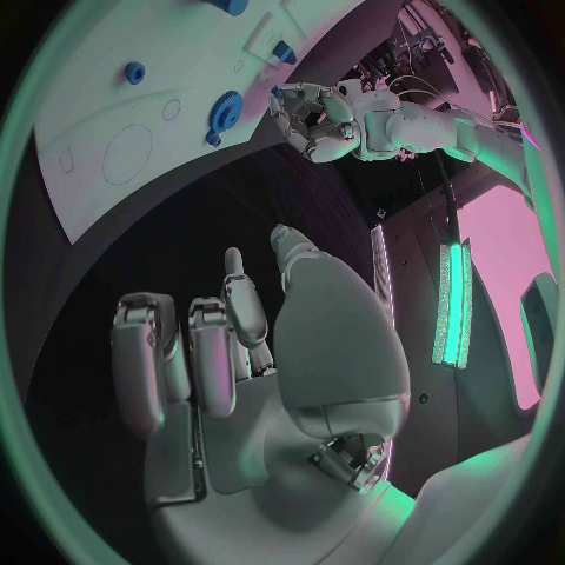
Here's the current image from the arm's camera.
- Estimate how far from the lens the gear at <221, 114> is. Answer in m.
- ~0.176 metres
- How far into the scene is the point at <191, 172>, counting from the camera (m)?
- ~0.275 metres
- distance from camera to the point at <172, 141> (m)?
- ~0.152 metres
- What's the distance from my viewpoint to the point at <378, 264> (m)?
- ~2.391 metres
